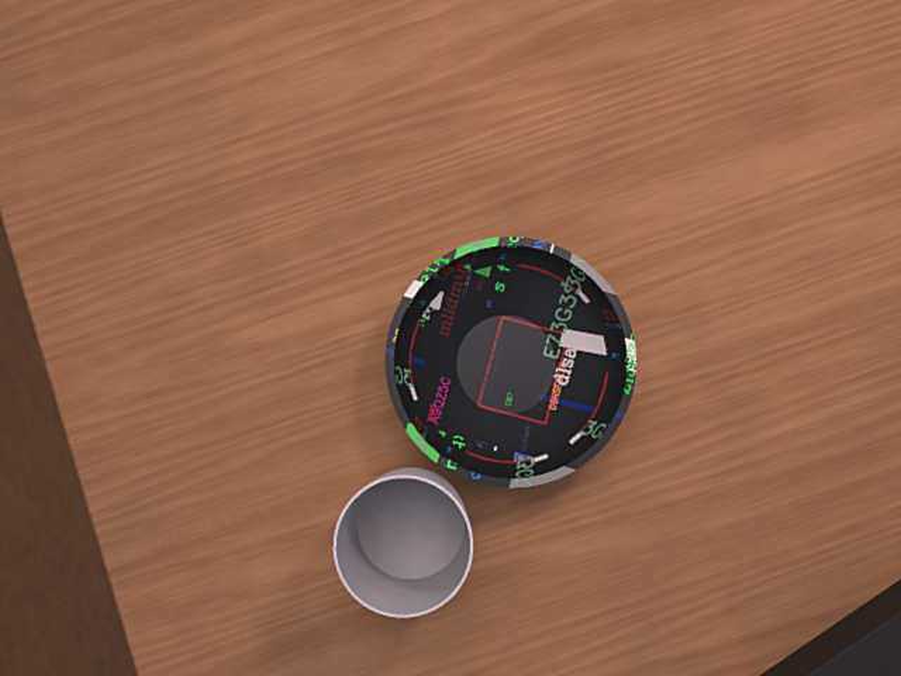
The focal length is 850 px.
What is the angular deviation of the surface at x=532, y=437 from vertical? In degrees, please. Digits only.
51
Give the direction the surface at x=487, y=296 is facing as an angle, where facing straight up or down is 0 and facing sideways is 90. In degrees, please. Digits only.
37
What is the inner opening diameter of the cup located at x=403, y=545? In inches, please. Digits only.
2.3
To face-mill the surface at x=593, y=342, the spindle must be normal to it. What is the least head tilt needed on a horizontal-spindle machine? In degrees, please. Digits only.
47
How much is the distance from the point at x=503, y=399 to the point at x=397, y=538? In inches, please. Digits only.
3.6
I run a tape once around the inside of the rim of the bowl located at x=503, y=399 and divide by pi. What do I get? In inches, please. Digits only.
4.6
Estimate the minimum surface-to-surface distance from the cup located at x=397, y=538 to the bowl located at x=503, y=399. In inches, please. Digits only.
0.2
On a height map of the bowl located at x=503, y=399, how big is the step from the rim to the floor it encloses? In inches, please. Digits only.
1.3
